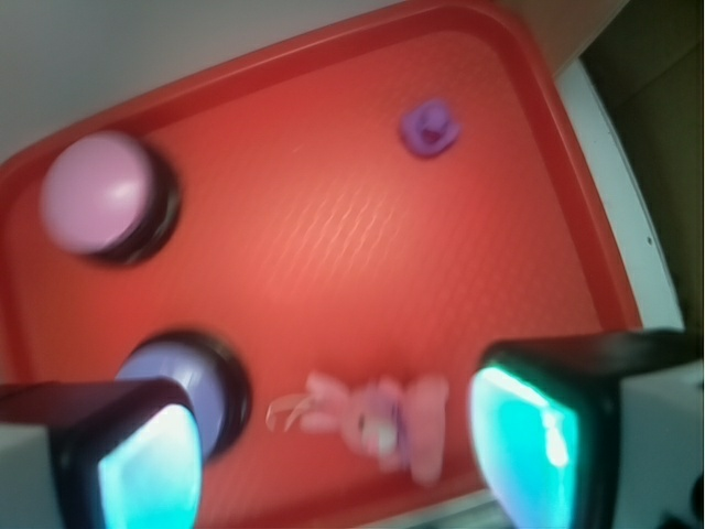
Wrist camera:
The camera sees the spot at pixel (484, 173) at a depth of 23.3 cm.
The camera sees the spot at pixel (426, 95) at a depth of 24.0 cm.
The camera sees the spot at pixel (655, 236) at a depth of 22.7 cm.
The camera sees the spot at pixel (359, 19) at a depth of 22.8 cm.
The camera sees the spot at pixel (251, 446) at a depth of 22.7 cm.
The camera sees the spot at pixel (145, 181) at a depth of 22.3 cm.
